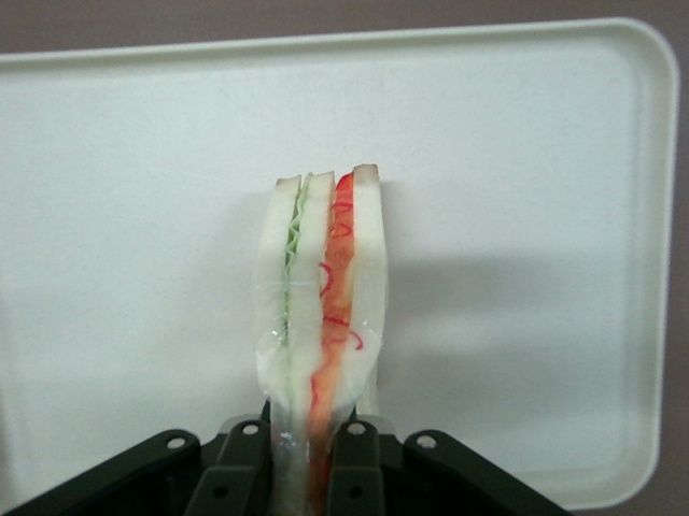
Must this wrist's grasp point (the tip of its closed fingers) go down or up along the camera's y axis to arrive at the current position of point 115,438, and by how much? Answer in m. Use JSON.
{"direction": "down", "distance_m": 0.050}

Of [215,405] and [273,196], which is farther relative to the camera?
[215,405]

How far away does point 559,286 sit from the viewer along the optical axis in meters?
0.23

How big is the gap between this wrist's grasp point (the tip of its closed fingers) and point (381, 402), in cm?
8.6

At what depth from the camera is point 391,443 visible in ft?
0.39

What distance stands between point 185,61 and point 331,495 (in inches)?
8.44

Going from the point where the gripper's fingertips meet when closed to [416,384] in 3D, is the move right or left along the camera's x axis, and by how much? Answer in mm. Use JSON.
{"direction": "right", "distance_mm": 51}

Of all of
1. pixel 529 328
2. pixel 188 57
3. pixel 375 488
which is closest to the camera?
pixel 375 488

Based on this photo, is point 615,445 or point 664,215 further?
point 615,445

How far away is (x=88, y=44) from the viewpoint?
8.44 inches

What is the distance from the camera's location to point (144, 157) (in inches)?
8.64

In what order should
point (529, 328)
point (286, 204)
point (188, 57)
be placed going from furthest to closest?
point (529, 328)
point (188, 57)
point (286, 204)

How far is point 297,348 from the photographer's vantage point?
0.13m

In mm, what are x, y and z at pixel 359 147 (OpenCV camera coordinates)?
(6, -61, 220)

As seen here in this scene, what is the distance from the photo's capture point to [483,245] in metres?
0.23

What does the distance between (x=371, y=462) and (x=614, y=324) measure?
0.653ft

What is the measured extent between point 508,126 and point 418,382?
0.15 meters

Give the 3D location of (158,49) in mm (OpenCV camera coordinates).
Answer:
(-97, -110, 213)

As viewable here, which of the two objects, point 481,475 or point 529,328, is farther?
point 529,328

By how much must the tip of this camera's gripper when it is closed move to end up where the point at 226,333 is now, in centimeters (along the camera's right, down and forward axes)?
(-5.6, -1.3, 7.1)

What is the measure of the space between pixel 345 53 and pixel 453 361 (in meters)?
0.18

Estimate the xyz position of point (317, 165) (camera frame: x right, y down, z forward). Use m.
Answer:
(-0.016, -0.052, 0.220)

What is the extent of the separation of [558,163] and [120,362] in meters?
0.27

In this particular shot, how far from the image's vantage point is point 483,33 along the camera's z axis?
213mm

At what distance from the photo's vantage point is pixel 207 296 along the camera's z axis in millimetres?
231

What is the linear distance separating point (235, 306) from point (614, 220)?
0.702ft

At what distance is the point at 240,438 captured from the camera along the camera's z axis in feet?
0.37
